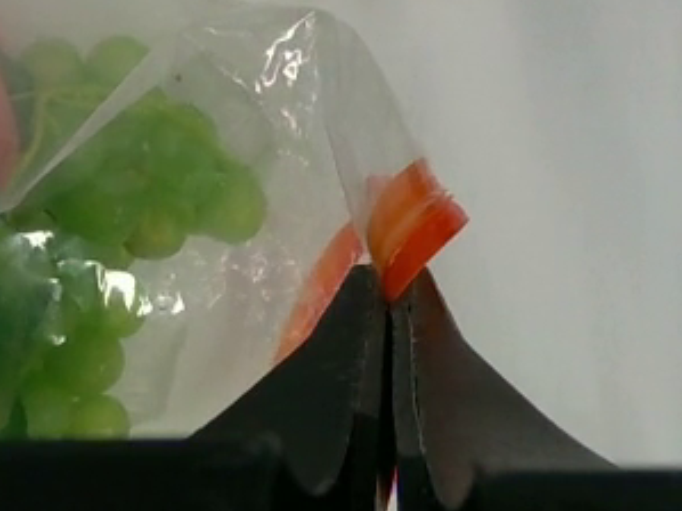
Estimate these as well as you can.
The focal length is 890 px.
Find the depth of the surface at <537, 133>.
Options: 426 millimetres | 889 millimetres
426 millimetres
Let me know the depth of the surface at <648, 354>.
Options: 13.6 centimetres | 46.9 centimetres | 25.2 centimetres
46.9 centimetres
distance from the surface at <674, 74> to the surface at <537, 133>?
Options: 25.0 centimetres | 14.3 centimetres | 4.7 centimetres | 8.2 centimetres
14.3 centimetres
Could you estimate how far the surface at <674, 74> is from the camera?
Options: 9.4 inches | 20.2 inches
20.2 inches
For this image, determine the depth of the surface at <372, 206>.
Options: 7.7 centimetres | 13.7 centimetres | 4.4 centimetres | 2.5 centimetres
13.7 centimetres
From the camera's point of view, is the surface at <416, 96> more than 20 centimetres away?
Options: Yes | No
Yes
